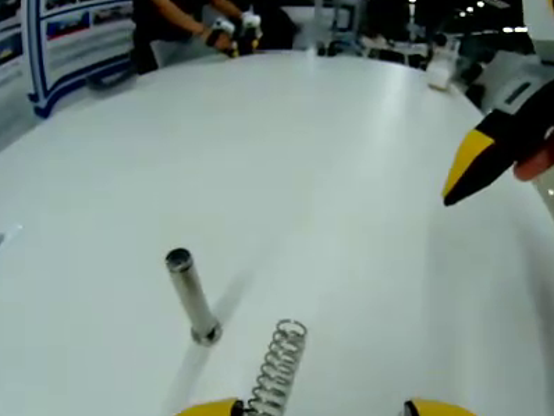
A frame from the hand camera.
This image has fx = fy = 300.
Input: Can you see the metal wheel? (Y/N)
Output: N.
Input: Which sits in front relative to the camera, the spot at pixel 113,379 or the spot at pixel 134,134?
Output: The spot at pixel 113,379, it seems.
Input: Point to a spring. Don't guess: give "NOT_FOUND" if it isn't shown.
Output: 276,369
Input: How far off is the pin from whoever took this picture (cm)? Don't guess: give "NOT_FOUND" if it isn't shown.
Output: Depth: 12.0 centimeters.
